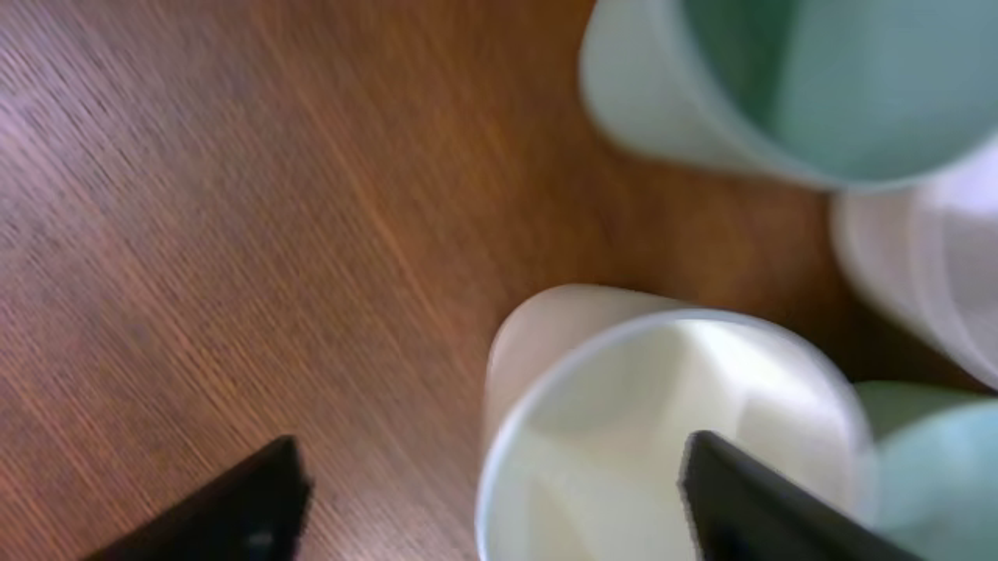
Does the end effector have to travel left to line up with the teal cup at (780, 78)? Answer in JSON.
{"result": false}
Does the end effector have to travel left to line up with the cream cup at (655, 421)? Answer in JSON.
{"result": false}
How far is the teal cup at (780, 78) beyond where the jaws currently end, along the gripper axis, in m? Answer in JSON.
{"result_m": 0.103}
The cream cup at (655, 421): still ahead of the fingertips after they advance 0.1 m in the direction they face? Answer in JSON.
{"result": false}
